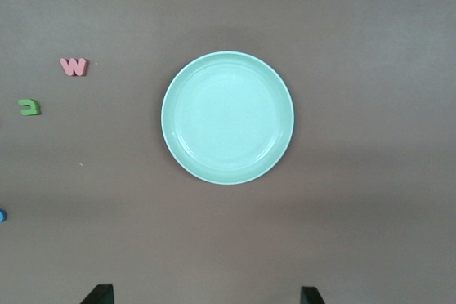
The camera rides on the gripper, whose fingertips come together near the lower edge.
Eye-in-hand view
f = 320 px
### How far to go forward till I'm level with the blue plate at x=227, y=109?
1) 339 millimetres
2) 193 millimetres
1) 339 millimetres

